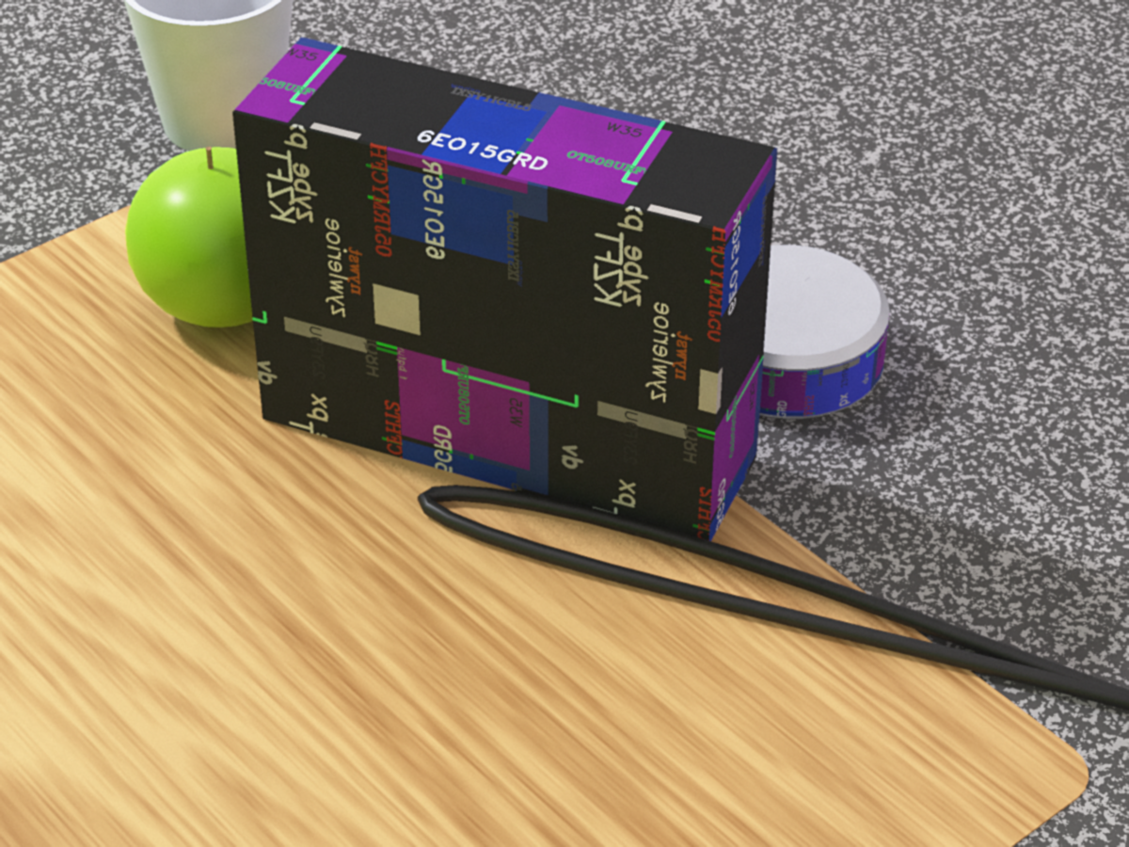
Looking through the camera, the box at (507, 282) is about 0.98 metres away.
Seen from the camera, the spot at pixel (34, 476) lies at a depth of 1.06 metres.
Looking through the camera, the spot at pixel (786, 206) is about 1.20 metres away.
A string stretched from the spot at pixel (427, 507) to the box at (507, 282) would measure 0.11 metres.
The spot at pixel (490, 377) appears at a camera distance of 1.02 metres.
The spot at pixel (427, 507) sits 1.04 metres from the camera.
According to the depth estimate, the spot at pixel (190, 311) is 1.10 metres from the camera.
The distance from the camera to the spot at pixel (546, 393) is 1.01 metres.
